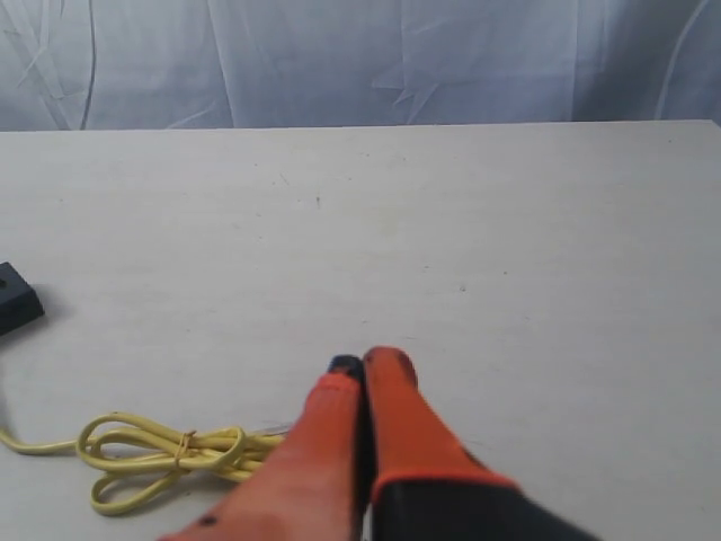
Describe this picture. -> Orange and black gripper fingers reach over a mostly bare pale table with a bundled yellow cord and a dark block at the left, in front of a wrinkled grey-blue sheet.
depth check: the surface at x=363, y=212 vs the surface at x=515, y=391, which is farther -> The surface at x=363, y=212 lies farther out.
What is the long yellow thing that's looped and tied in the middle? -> It is a bundled yellow cord or cable.
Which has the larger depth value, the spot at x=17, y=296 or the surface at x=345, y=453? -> The spot at x=17, y=296 is the more distant one.
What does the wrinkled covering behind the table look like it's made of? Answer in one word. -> Fabric
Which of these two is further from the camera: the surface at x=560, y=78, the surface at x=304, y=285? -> The more distant is the surface at x=560, y=78.
